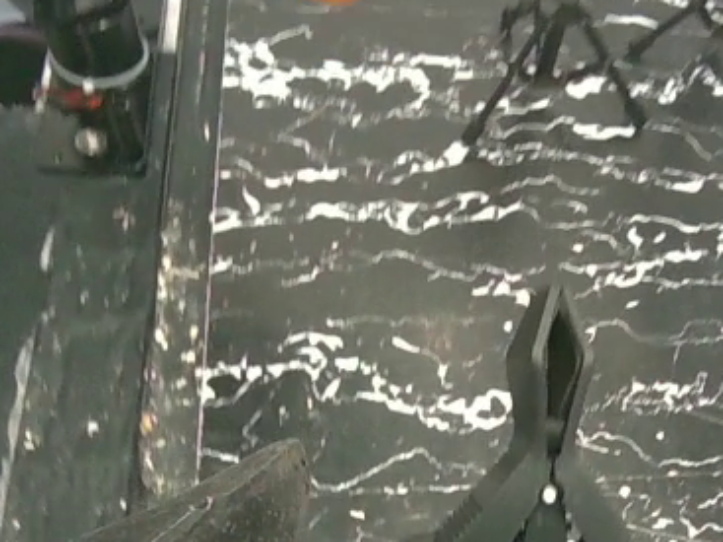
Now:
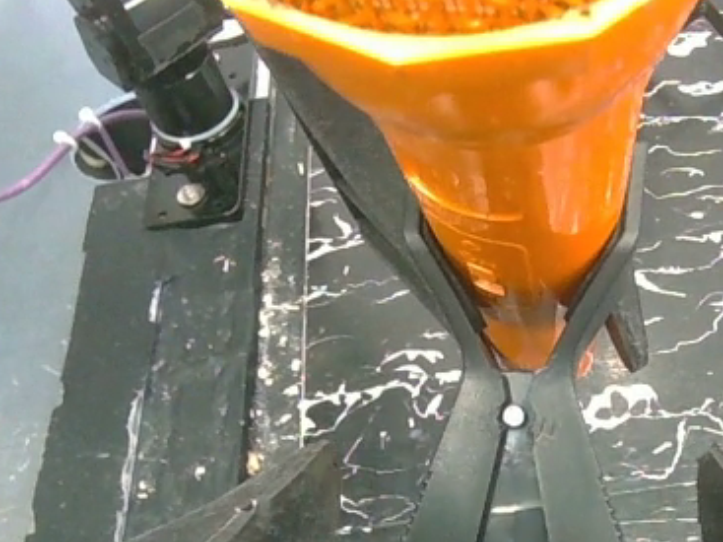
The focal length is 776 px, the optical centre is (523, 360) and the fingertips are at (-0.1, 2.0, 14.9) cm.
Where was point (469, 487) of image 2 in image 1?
[501, 536]
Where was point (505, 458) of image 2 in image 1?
[537, 521]
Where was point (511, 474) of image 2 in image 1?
[541, 533]
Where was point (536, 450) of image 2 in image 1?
[568, 520]
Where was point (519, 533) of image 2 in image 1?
out of view
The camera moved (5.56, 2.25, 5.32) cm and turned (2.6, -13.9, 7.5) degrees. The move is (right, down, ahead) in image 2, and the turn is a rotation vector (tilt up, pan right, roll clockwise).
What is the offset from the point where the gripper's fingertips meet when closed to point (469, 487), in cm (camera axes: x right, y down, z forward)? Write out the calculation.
Same point in image 1: (501, 536)
Lens distortion: small
Corrected for the turn = (501, 536) rotated by (-2.6, 13.9, -7.5) degrees = (719, 568)
Shift in x = 719 - 469 = 250 px
Pixels from centre = 719 - 523 = 196 px
Depth = (focal length * move right - pixels from centre * move ahead) / shift = (776 * 5.56 - 196 * 5.32) / 250 = (4314.56 - 1042.72) / 250 = 3271.84 / 250 = 13.1 cm
Right of the camera = (x - centre x) * depth / focal length = (469 - 523) * 13.1 / 776 = -0.9 cm
Down from the camera = (y - centre y) * depth / focal length = (487 - 360) * 13.1 / 776 = 2.1 cm
Offset = (right, down, depth) - fingertips = (-0.9, 2.1, 13.1) - (-0.1, 2.0, 14.9) = (-0.8, 0.1, -1.8) cm
Between the fingers? maybe
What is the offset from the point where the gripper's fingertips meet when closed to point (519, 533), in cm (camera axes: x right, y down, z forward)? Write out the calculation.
Same point in image 1: out of view, so can't triangulate
Estimated depth ~ 13.6 cm
Right of the camera = (x - centre x) * depth / focal length = (519 - 523) * 13.6 / 776 = -0.1 cm
Down from the camera = (y - centre y) * depth / focal length = (533 - 360) * 13.6 / 776 = 3.0 cm
Offset = (right, down, depth) - fingertips = (-0.1, 3.0, 13.6) - (-0.1, 2.0, 14.9) = (0.0, 1.0, -1.3) cm
Between the fingers? yes
